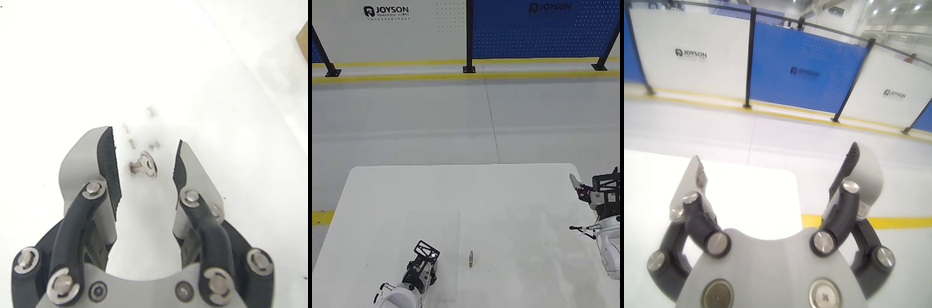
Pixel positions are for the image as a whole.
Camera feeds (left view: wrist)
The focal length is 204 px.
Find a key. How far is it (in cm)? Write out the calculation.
Pixel: (146, 165)
Edges: (142, 173), (146, 151)
Apparent size = √((146 − 142)² + (173 − 151)²) = 22 px
True size ≈ 1.7 cm
Distance from the camera = focal length × true size / apparent size = 204 × 1.7 / 22 = 15.8 cm
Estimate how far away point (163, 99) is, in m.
0.16
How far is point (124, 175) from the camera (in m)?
0.16
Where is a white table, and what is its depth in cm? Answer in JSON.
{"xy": [17, 71], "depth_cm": 20.3}
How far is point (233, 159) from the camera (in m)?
0.15
